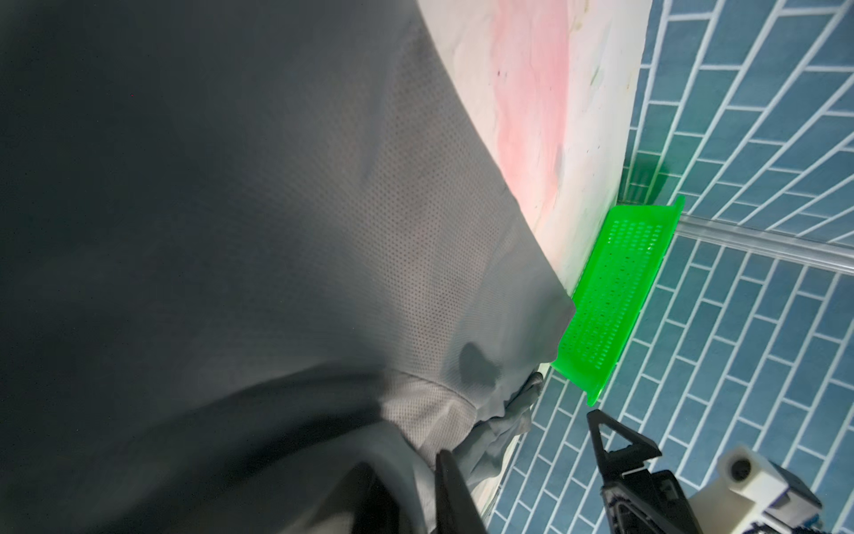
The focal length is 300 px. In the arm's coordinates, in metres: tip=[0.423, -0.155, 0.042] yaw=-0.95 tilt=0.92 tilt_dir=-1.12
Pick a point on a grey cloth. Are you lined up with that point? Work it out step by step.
Grey cloth: at (327, 232)
Going straight down, the gripper lands at: (370, 426)
Gap right in the picture ≈ -0.001 m
Gap up in the picture ≈ 0.067 m
Picture right, in the arm's axes = (cos(yaw), sin(yaw)) = (cos(-0.95), sin(-0.95)) = (0.582, -0.813)
Picture up, in the arm's axes = (-sin(yaw), cos(yaw)) = (0.813, 0.582)
Move = gap right * picture right + gap up * picture up = -0.001 * (0.582, -0.813) + 0.067 * (0.813, 0.582) = (0.054, 0.040) m
Goal = tip + move = (0.423, -0.155) + (0.054, 0.040) = (0.477, -0.115) m
Distance to move = sqrt(0.054^2 + 0.040^2) = 0.067 m
Lined up (within 0.02 m)? 0.067 >= 0.02, so no
